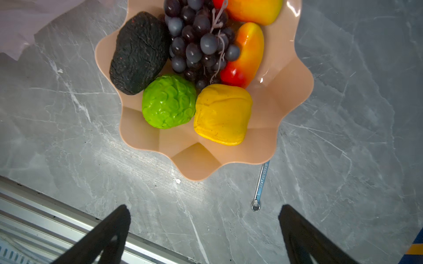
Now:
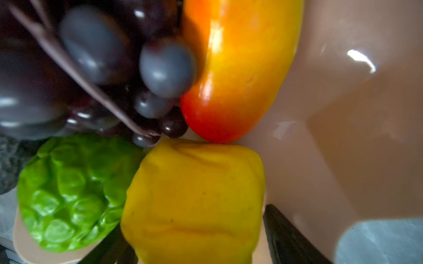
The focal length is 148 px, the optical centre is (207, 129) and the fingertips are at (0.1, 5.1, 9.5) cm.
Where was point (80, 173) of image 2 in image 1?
[185, 86]
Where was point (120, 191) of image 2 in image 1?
[194, 100]
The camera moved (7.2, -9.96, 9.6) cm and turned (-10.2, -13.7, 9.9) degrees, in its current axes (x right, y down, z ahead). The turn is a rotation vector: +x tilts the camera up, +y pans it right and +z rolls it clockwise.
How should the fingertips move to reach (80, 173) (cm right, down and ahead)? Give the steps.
In image 1: (185, 86)
Lens distortion: small
With the camera's turn undone = (185, 86) rotated by (10.2, 13.7, -9.9) degrees = (210, 58)
Parallax in x = 210 − 80 = 130 px
Pixels from centre = 210 − 207 = 3 px
Depth = (focal length × move right − pixels from centre × move ahead) ÷ parallax = (148 × 7.2 − 3 × 9.6) ÷ 130 = (1065.6 − 28.8) ÷ 130 = 1036.8 ÷ 130 = 8.0 cm
Right of the camera ≈ -6.8 cm
Down from the camera ≈ 2.2 cm
From the fingertips = (right, down, depth) − fingertips = (-6.8, 2.2, 8.0) − (0.1, 5.1, 9.5) = (-6.9, -2.9, -1.5) cm
Would the fingertips close on that exact spot? no
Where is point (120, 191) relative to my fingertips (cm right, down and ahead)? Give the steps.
In image 1: (194, 100)
Lens distortion: small, but non-square pixels can throw off triangulation
Estimated depth ≈ 8.4 cm
Right of the camera ≈ -4.9 cm
Down from the camera ≈ 3.3 cm
From the fingertips = (right, down, depth) − fingertips = (-4.9, 3.3, 8.4) − (0.1, 5.1, 9.5) = (-5.0, -1.8, -1.1) cm
Would the fingertips close on that exact spot? no
